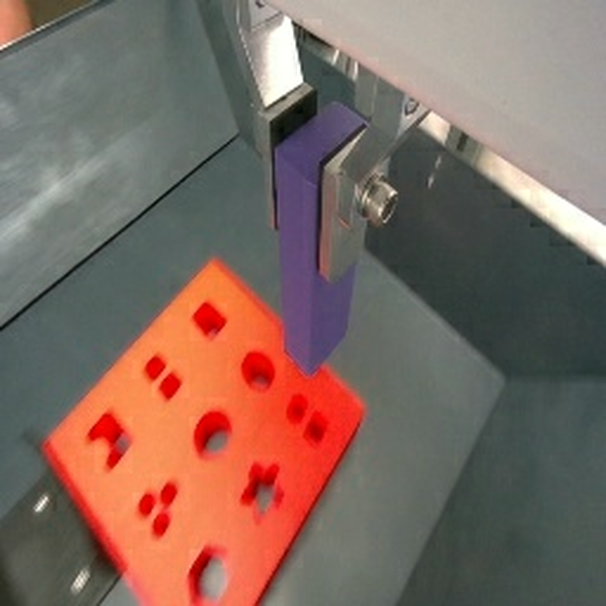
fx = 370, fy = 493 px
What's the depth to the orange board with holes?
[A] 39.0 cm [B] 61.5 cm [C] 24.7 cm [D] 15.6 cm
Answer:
[A] 39.0 cm
